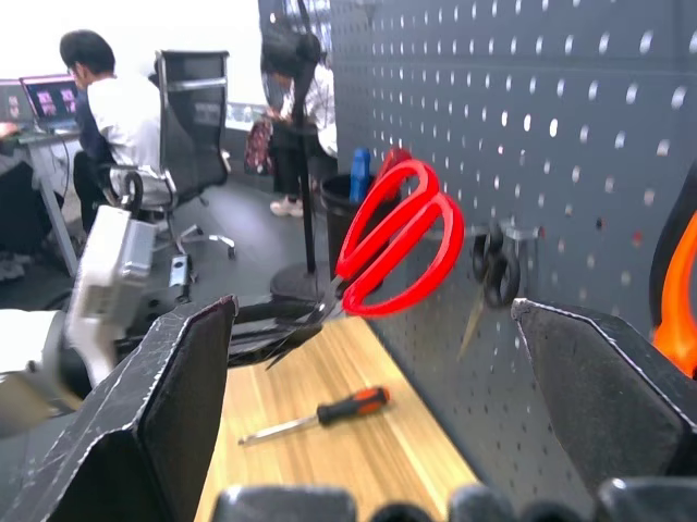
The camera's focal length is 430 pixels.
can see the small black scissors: yep
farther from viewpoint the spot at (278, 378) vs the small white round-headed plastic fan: not visible
